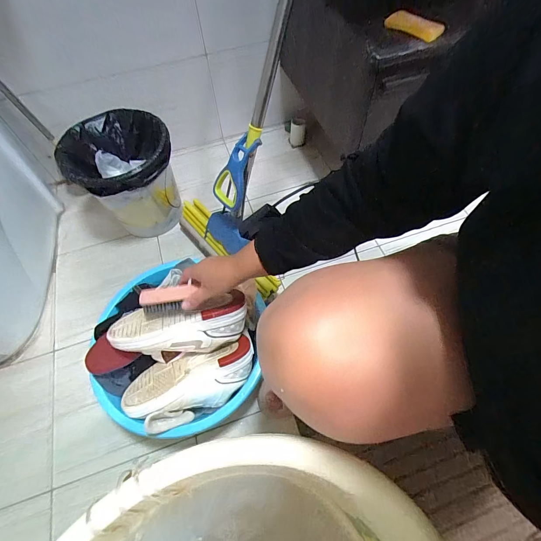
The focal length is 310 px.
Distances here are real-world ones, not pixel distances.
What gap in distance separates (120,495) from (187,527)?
138 millimetres

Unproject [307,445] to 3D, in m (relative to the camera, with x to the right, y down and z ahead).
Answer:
(0.040, 0.190, 0.334)

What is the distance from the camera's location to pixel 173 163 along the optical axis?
3.424ft

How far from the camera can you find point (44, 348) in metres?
0.770

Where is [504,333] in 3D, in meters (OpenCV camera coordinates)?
(0.244, 0.065, 0.322)

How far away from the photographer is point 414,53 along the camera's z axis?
550 millimetres

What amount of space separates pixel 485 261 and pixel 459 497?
1.687 ft

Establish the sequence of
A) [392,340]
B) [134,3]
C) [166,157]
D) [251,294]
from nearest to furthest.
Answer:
[392,340], [251,294], [166,157], [134,3]

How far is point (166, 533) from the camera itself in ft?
1.391

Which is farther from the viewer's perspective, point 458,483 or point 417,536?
point 458,483

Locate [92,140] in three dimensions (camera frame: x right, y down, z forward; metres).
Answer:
(-0.455, -0.334, 0.791)

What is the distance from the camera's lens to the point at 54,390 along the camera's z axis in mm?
719

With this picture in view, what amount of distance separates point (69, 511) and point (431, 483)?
2.286ft

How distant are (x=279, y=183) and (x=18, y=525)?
3.289ft

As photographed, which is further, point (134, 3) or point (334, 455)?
point (134, 3)

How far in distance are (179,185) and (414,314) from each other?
912 mm

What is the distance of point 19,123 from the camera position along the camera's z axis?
87.2 centimetres

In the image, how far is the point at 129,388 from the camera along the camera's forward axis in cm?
58.8

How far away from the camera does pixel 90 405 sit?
702 mm

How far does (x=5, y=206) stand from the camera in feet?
2.502

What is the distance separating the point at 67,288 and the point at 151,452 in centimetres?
51.2

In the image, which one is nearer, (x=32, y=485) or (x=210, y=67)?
(x=32, y=485)

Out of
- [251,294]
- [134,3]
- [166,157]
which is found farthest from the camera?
[134,3]
